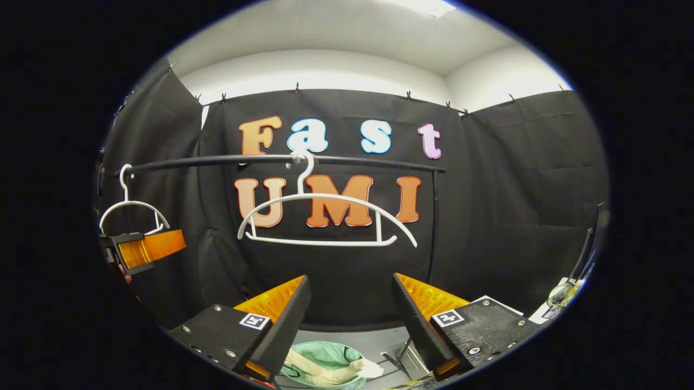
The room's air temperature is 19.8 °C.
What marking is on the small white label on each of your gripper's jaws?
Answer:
Each label has a black-and-white square marker pattern.
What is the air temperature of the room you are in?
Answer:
19.8 °C
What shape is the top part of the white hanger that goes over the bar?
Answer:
It is a curved hook.
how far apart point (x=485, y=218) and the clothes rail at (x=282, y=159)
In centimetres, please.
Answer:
I'd say 140cm.
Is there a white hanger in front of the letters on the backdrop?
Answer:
Yes, a white hanger is in front of the letters.
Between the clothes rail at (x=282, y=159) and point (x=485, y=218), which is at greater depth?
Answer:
Point (x=485, y=218) sits farther back.
